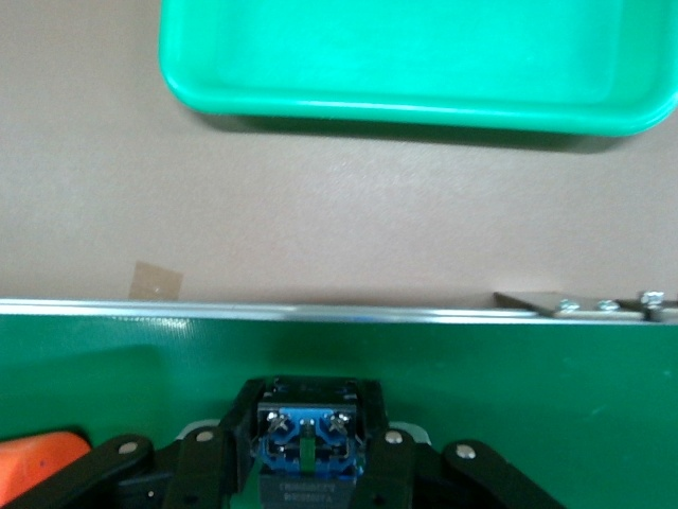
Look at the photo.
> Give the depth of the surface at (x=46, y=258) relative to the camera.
The distance between the lens and the surface at (x=46, y=258) is 24.1 cm.
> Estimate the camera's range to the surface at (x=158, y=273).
From the viewpoint of this photo, the surface at (x=158, y=273) is 23.5 cm away.
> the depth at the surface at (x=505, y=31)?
The distance from the camera to the surface at (x=505, y=31) comes out to 21.3 cm.
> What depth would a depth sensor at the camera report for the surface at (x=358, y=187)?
Measured from the camera, the surface at (x=358, y=187) is 22.3 cm away.
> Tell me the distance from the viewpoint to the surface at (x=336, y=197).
The camera sees the surface at (x=336, y=197) at a depth of 22.4 cm.
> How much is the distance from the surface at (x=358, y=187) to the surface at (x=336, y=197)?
Measured in 3D, the distance from the surface at (x=358, y=187) to the surface at (x=336, y=197) is 1.3 cm.
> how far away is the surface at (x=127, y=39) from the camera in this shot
Judging by eye, the surface at (x=127, y=39) is 23.2 cm from the camera.
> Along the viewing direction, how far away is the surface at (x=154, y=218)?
Measured from the camera, the surface at (x=154, y=218) is 23.4 cm away.
